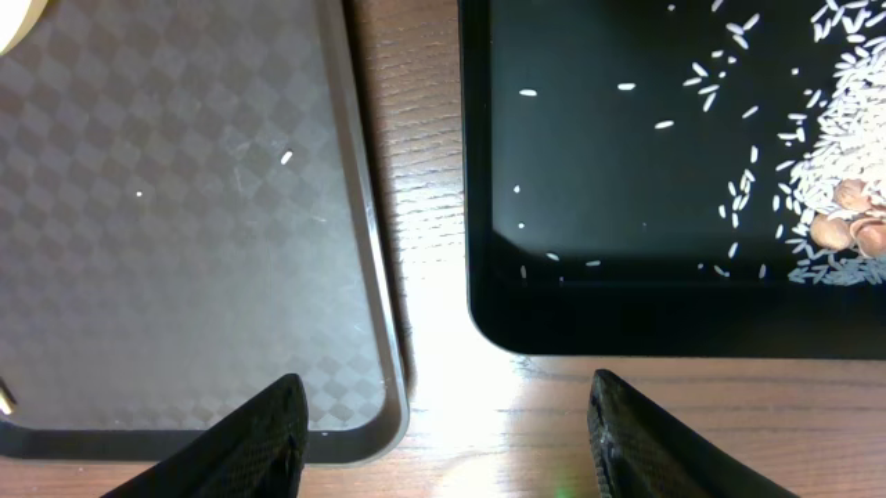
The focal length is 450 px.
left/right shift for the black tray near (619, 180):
Right by 7.5 cm
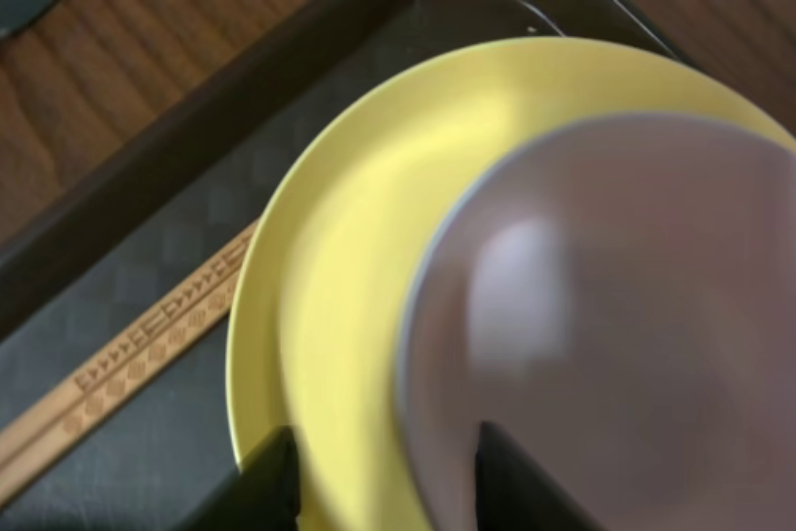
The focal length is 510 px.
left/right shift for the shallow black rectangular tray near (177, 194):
Left by 6.0 cm
